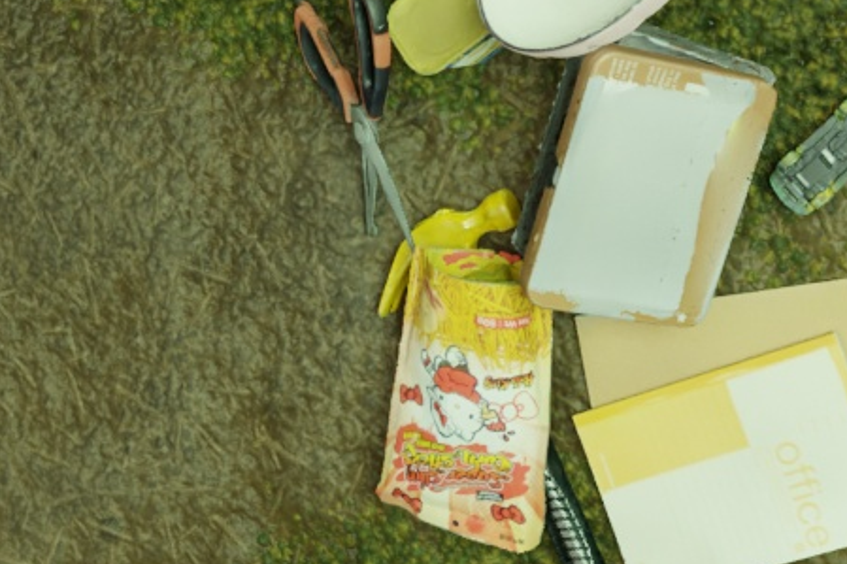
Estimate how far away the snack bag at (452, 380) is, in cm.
122.0
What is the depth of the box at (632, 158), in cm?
113.6
